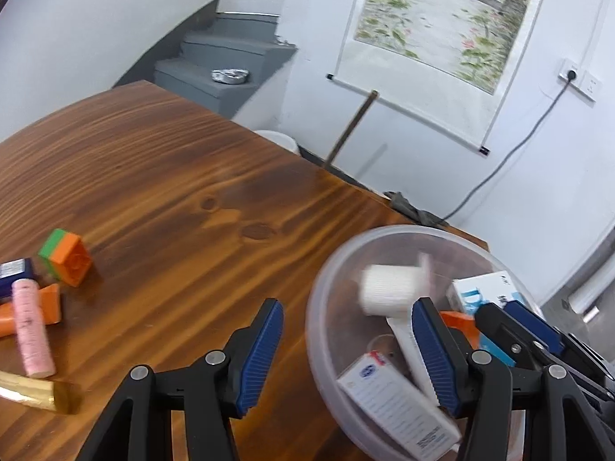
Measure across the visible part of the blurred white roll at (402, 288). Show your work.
Real span ≈ 5.7 cm
Edge pixels: (358, 299), (433, 281)
Span in pixels = √((433 - 358)² + (299 - 281)²) = 77 px
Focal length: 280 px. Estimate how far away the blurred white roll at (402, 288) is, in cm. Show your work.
Distance from the camera = focal length · real span / span in pixels = 280 · 5.7 / 77 = 20.7 cm
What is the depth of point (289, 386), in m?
0.154
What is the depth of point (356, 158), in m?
1.293
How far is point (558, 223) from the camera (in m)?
0.863
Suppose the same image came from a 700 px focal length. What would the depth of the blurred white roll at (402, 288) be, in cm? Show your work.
Distance from the camera = focal length · real span / span in pixels = 700 · 5.7 / 77 = 51.8 cm
